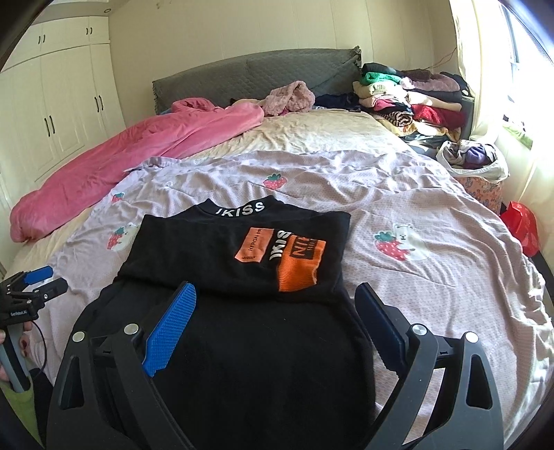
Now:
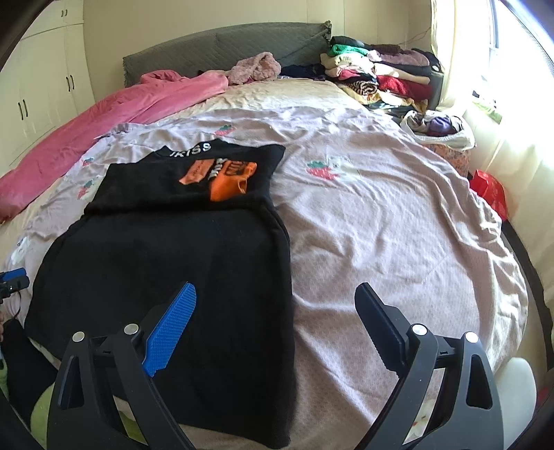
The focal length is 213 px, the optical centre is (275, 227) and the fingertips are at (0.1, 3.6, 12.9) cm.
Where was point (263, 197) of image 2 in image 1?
[341, 292]
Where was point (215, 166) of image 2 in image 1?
[277, 241]
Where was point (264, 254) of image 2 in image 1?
[348, 367]
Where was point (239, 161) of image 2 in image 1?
[305, 237]
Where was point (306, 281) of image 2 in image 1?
[385, 387]
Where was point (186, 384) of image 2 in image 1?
out of view
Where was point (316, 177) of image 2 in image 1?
[387, 256]
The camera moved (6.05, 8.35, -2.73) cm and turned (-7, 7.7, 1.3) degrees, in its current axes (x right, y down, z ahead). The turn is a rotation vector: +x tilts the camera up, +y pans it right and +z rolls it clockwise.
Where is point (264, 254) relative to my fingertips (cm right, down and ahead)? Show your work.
Same point in image 1: (348, 367)
Lens distortion: too large to triangulate
Depth by eye ≈ 21.5 cm
Right of the camera = (x − centre x) × depth ÷ focal length = (264 − 275) × 21.5 ÷ 213 = -1.1 cm
Down from the camera = (y − centre y) × depth ÷ focal length = (254 − 227) × 21.5 ÷ 213 = 2.7 cm
From the fingertips = (right, down, depth) − fingertips = (-1.1, 2.7, 21.5) − (0.1, 3.6, 12.9) = (-1.2, -0.9, 8.6) cm
Between the fingers? no
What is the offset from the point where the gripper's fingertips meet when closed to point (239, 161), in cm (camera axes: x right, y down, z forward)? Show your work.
Same point in image 1: (305, 237)
Lens distortion: small
Without the rotation = (305, 237) rotated by (7, -7.7, -1.3) degrees = (276, 211)
Shift in y = 211 − 161 = 50 px
Pixels from centre = 211 − 227 = -16 px
Depth = (focal length × move down − pixels from centre × move ahead) ÷ shift = (213 × 8.35 − (-16) × (-2.73)) ÷ 50 = (1778.55 − 43.68) ÷ 50 = 1734.87 ÷ 50 = 34.7 cm
Right of the camera ≈ -6.2 cm
Down from the camera ≈ -11.3 cm
From the fingertips = (right, down, depth) − fingertips = (-6.2, -11.3, 34.7) − (0.1, 3.6, 12.9) = (-6.3, -14.9, 21.8) cm
Between the fingers? no
